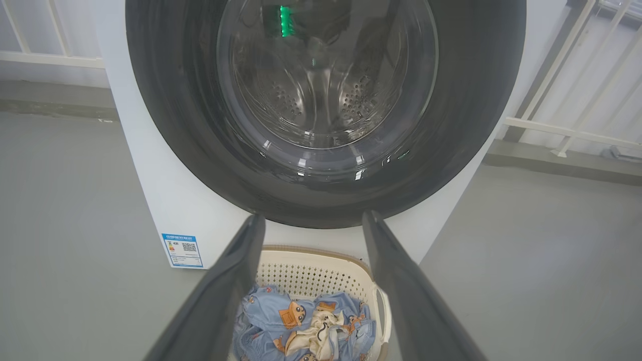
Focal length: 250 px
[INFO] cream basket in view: Yes.
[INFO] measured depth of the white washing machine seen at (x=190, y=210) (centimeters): 45.0
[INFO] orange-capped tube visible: No.
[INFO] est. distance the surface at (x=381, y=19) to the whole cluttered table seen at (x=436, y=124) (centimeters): Not in this picture.
